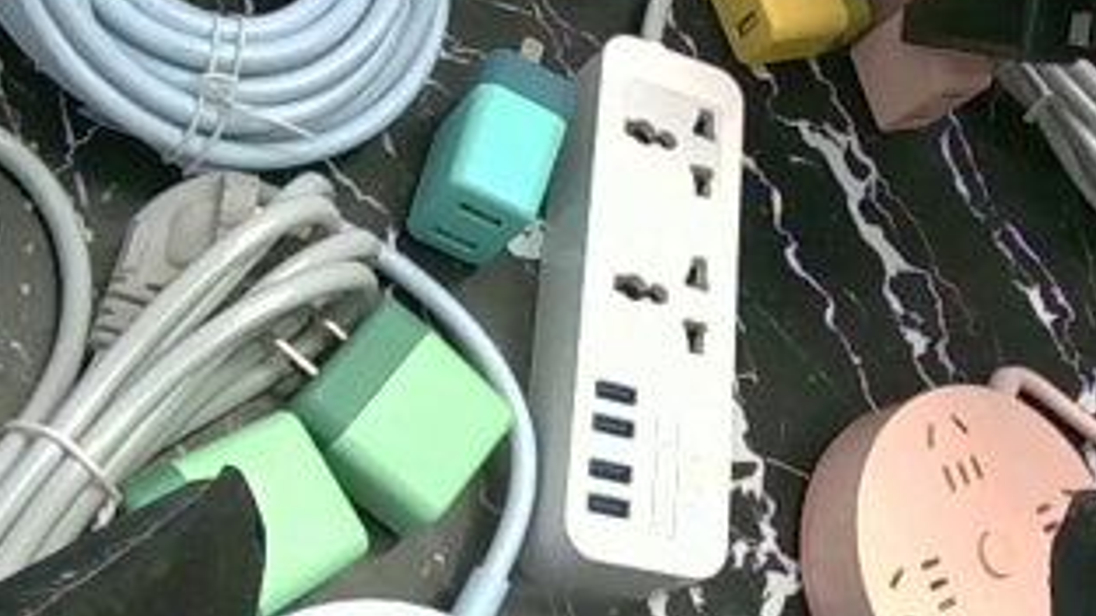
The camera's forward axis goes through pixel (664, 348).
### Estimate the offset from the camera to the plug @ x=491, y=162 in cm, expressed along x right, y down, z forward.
(-4.5, -4.8, 35.6)

